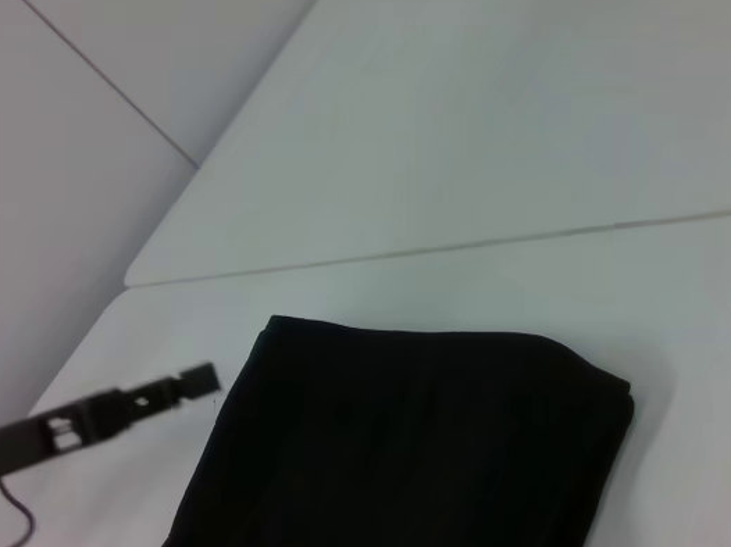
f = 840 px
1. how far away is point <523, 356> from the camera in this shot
about 42.0 centimetres
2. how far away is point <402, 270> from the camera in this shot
about 56.3 centimetres
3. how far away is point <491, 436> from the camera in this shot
about 39.7 centimetres
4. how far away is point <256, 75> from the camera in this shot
about 105.3 centimetres
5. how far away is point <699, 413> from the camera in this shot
about 34.6 centimetres
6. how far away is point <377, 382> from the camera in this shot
about 48.5 centimetres
